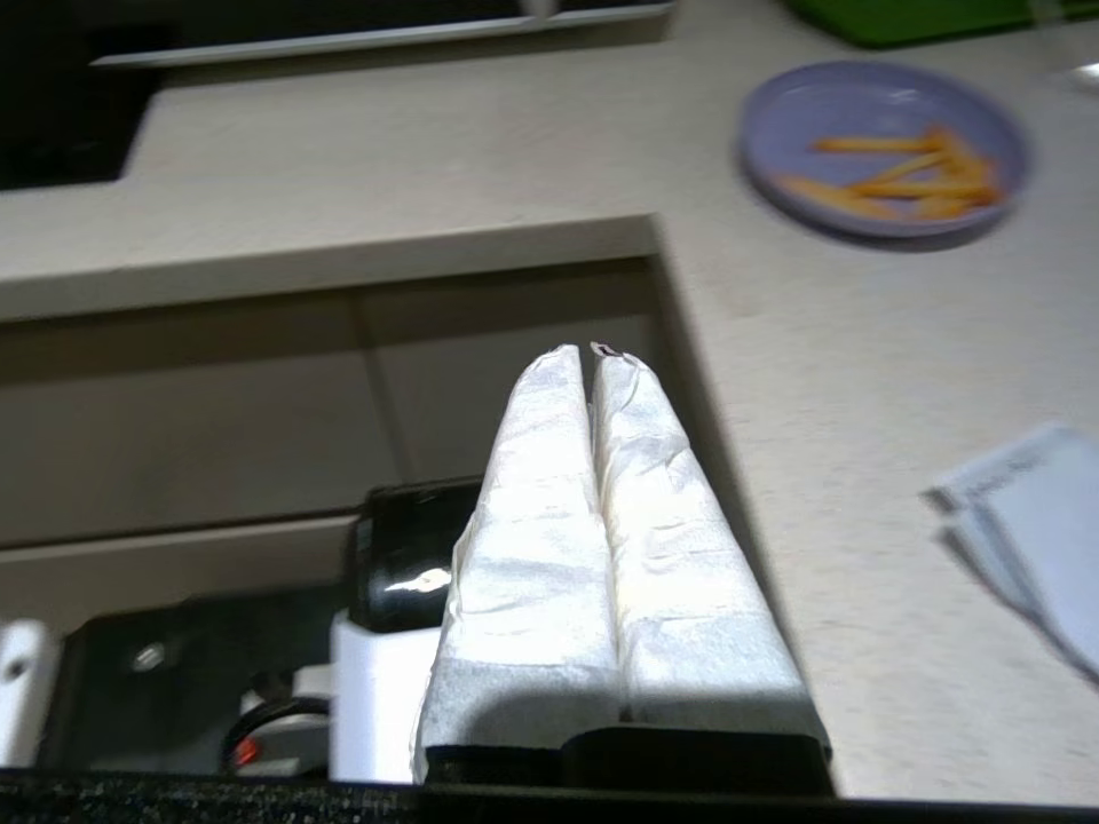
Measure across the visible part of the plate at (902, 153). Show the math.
Actual size ~ 19.1 cm
Edges: (742, 127), (1029, 174)
Size in pixels = sqrt((1029 - 742)**2 + (174 - 127)**2) = 291 px
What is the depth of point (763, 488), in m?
0.376
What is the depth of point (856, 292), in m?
0.457
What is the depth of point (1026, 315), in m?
0.435
